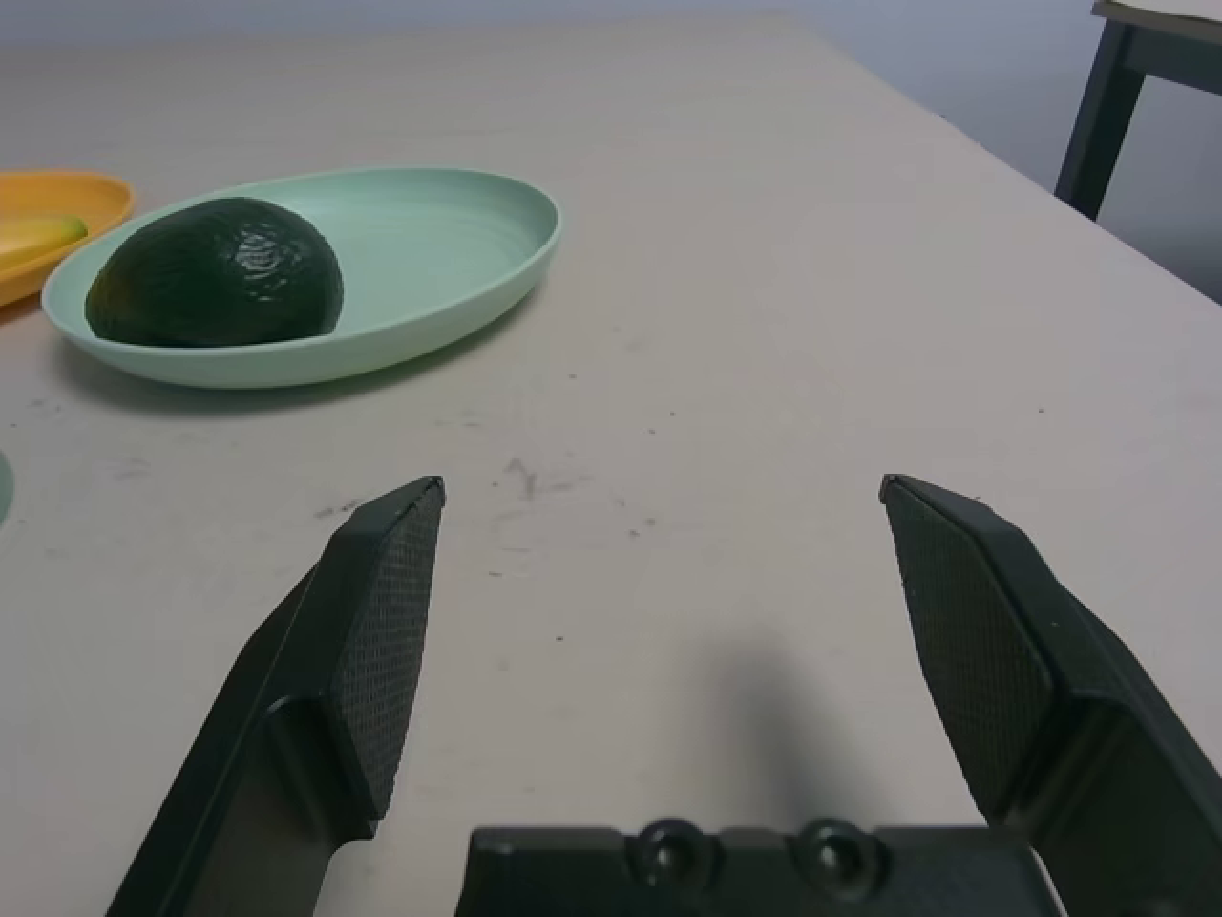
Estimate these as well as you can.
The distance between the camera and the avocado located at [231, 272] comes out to 0.235 metres.
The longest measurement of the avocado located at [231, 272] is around 0.076 metres.
